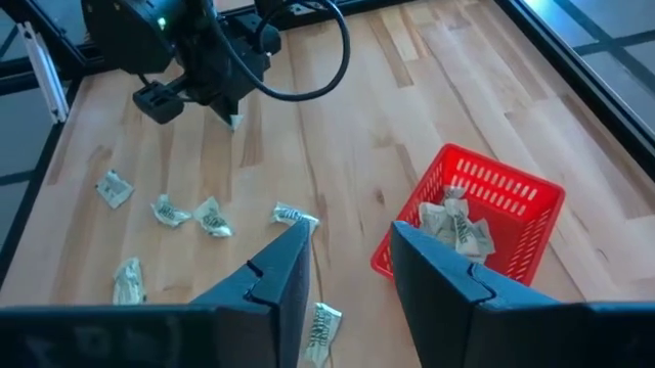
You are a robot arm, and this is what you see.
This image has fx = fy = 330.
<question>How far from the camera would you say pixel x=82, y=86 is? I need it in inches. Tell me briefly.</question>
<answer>Roughly 22.7 inches from the viewpoint.</answer>
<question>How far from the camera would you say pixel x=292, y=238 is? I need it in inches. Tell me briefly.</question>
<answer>Roughly 3.6 inches from the viewpoint.</answer>
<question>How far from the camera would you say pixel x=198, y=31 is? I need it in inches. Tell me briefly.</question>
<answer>Roughly 12.9 inches from the viewpoint.</answer>
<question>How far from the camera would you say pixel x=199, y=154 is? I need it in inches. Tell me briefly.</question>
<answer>Roughly 17.7 inches from the viewpoint.</answer>
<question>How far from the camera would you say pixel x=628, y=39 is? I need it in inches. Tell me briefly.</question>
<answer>Roughly 55.7 inches from the viewpoint.</answer>
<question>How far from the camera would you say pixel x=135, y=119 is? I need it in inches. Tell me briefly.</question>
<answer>Roughly 20.0 inches from the viewpoint.</answer>
